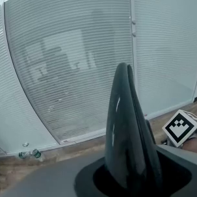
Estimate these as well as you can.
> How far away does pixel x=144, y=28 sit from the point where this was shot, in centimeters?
Roughly 76.2 cm.
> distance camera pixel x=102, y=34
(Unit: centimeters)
Roughly 82.2 cm.
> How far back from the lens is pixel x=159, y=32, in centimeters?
Roughly 76.6 cm.
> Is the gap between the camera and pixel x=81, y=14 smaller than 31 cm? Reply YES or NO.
NO.
